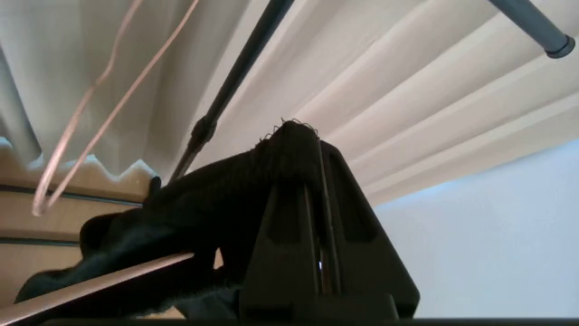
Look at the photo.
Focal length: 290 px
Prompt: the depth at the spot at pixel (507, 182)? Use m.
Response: Approx. 0.973 metres.

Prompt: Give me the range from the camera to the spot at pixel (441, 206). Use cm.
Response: Approx. 115.1 centimetres.

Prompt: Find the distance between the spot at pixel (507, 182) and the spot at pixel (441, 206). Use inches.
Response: Approx. 9.7 inches.

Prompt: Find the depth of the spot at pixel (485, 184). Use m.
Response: Approx. 1.033 metres.

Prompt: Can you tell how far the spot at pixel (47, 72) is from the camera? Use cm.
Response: Approx. 63.3 centimetres.

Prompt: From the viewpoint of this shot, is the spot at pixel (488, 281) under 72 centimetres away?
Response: No.

